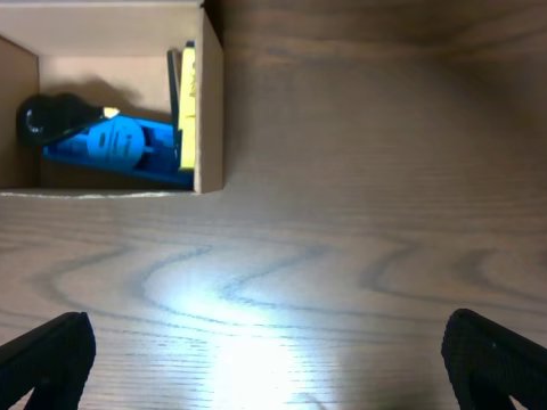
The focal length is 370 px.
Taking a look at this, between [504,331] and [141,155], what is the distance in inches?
12.47

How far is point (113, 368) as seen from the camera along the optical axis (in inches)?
15.00

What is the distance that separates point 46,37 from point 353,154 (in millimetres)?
293

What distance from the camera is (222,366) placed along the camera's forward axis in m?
0.377

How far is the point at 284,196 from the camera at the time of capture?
363mm

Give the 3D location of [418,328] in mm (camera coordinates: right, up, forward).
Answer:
(144, -122, 368)

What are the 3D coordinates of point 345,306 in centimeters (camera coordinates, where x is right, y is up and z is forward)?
(7.2, -10.1, 36.9)

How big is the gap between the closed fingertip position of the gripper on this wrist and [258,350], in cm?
30.2

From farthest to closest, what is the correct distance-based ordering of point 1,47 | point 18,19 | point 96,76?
1. point 96,76
2. point 1,47
3. point 18,19

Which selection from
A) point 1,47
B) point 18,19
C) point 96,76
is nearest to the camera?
point 18,19

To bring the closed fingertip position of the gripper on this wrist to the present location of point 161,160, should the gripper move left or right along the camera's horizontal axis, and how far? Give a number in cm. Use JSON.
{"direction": "left", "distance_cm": 10.3}

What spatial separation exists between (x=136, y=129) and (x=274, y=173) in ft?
0.442

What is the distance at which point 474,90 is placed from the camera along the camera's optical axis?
0.351 meters

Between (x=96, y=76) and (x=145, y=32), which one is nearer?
(x=145, y=32)

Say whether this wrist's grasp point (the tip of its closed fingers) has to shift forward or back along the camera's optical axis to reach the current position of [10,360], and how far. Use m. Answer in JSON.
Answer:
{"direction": "back", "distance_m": 0.025}

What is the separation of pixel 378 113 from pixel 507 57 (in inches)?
5.11

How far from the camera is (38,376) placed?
0.248 ft

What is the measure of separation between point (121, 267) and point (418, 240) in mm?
298

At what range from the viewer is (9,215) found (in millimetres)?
372

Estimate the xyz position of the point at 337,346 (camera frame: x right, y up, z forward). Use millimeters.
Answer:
(64, -142, 372)

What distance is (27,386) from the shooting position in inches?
2.85

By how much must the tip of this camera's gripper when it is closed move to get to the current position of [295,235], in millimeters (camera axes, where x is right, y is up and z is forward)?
(24, 5, 271)

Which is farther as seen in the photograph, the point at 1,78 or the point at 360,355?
the point at 360,355

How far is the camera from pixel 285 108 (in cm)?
35.7

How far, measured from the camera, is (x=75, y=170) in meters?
0.365

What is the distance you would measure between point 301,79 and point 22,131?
0.262 meters
